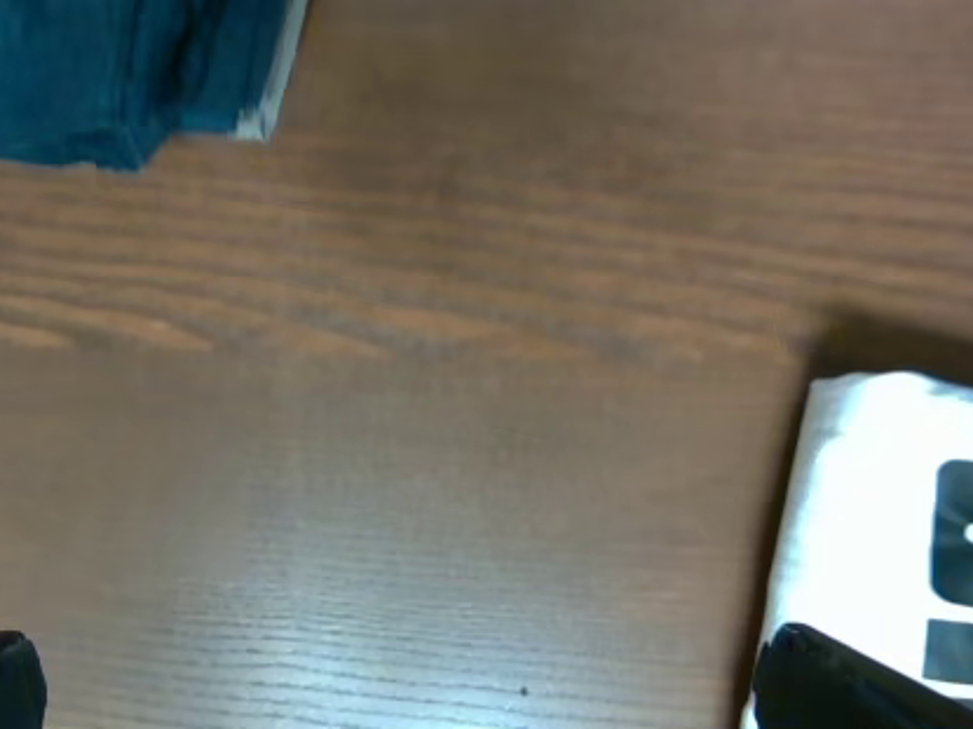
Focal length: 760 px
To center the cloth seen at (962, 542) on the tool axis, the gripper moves 22 centimetres to the right and 11 centimetres down.
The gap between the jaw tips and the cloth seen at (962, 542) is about 29 centimetres.
